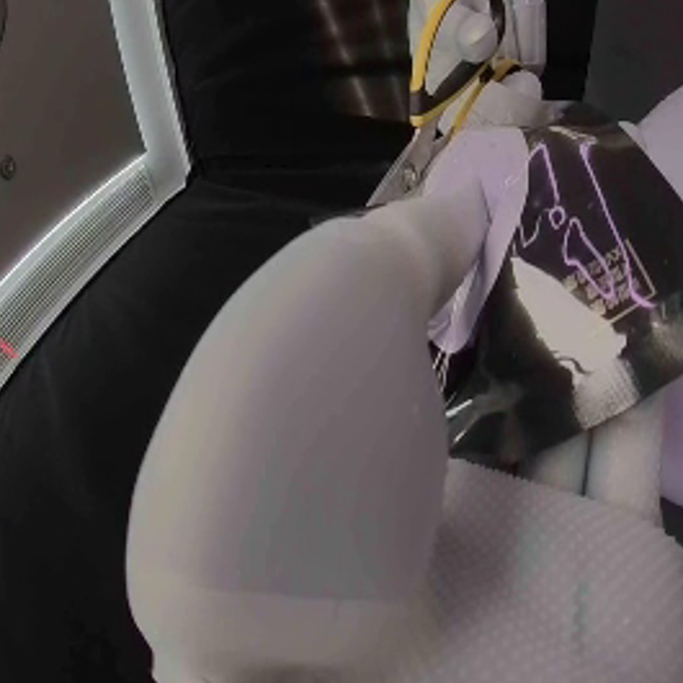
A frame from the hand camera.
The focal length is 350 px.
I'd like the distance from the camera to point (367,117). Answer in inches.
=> 45.6 inches.
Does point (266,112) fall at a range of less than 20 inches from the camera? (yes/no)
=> No.
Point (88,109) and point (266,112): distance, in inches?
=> 29.4 inches.
